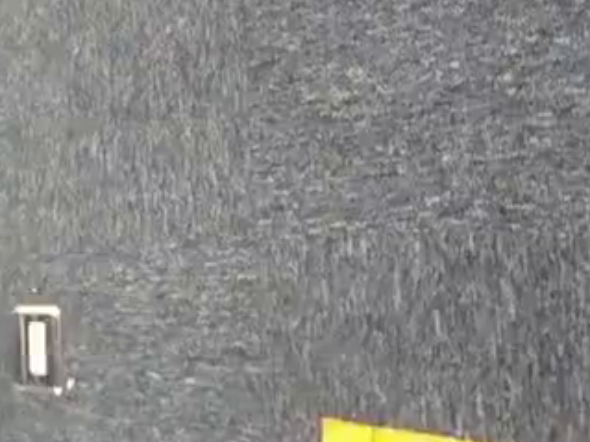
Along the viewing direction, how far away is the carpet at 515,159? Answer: 588 mm
